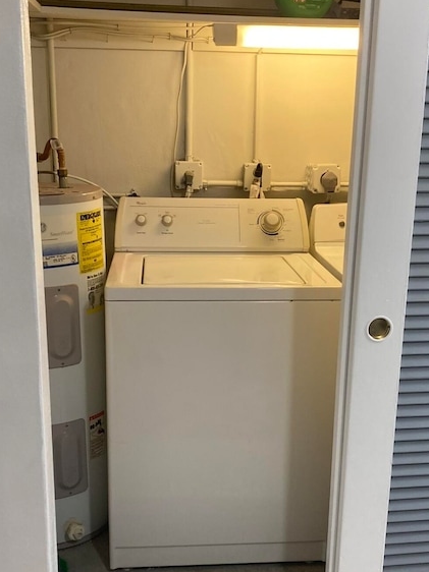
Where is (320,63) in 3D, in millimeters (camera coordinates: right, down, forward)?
(389, -817, 2488)

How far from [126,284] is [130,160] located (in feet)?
2.37

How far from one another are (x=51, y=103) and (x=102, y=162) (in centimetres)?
26

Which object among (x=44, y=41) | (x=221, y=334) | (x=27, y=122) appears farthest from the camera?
(x=44, y=41)

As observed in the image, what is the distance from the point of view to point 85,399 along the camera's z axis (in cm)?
211

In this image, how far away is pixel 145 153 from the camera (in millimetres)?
2464

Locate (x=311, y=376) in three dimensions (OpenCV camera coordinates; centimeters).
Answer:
(28, 26, 196)

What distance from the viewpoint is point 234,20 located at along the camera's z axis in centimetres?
210

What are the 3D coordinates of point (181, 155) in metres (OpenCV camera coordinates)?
(-0.12, -0.48, 2.49)

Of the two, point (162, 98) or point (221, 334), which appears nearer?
point (221, 334)

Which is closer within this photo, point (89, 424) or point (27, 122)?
point (27, 122)

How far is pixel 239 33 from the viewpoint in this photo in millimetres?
2183

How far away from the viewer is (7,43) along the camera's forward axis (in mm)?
1287

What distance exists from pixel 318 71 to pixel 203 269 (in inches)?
36.6

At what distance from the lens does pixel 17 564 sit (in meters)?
1.51

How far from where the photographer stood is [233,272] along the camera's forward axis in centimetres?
209

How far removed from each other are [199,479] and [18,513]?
650 millimetres

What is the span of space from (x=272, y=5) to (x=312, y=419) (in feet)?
4.78

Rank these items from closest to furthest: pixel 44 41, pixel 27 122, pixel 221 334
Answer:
pixel 27 122, pixel 221 334, pixel 44 41

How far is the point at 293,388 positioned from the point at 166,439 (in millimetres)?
401

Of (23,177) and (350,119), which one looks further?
(350,119)

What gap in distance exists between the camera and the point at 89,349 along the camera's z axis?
6.84 feet

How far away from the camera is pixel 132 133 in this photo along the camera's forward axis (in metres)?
2.44
